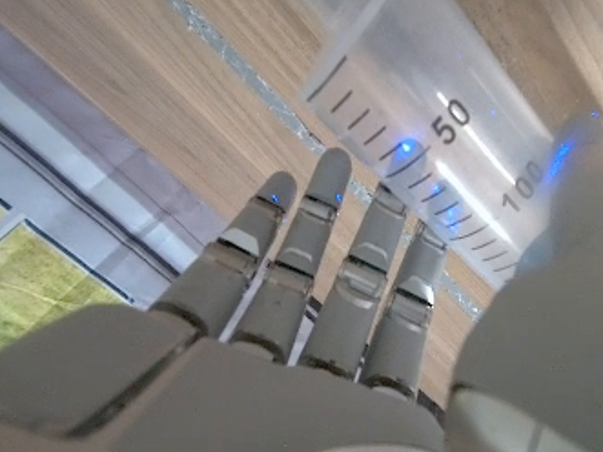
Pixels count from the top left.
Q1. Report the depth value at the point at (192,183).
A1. approx. 49.7 cm

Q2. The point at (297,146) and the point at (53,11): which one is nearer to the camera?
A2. the point at (297,146)

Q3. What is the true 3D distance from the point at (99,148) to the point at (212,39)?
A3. approx. 25.9 cm

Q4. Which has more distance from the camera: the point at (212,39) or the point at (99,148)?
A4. the point at (99,148)

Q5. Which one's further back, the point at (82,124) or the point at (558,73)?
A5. the point at (82,124)

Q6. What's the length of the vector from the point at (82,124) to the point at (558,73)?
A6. approx. 47.0 cm

